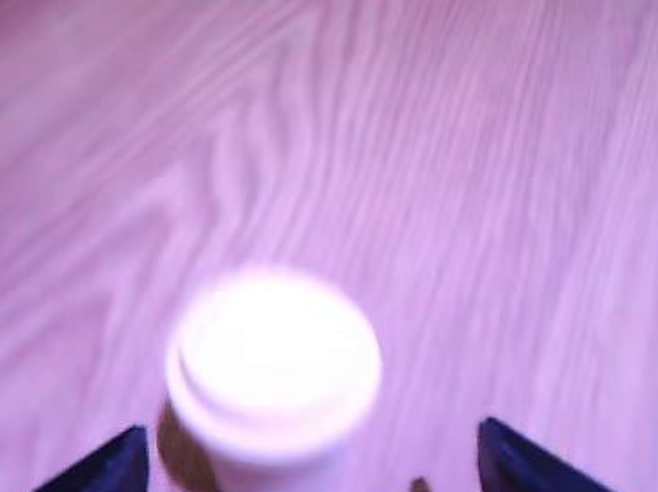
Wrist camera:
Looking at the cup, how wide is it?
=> about 3.4 cm
